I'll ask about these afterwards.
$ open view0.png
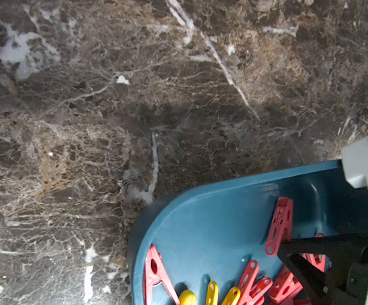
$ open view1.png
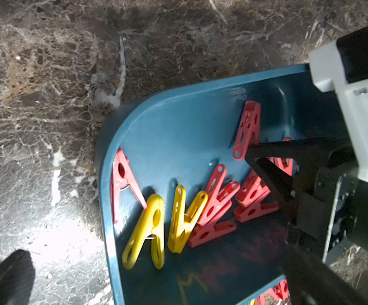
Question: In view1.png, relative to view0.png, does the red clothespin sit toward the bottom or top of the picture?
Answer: top

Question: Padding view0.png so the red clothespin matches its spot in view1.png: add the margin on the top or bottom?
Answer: bottom

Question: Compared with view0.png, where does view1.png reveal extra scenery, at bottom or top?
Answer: bottom

